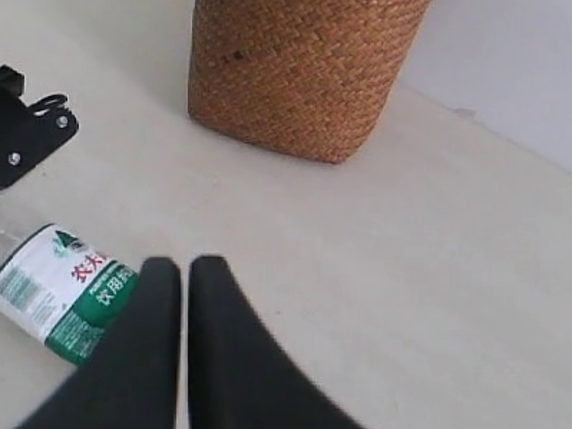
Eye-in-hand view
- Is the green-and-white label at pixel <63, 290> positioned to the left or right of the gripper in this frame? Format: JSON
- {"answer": "left"}
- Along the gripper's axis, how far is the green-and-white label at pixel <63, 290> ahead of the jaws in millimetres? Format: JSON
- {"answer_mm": 282}
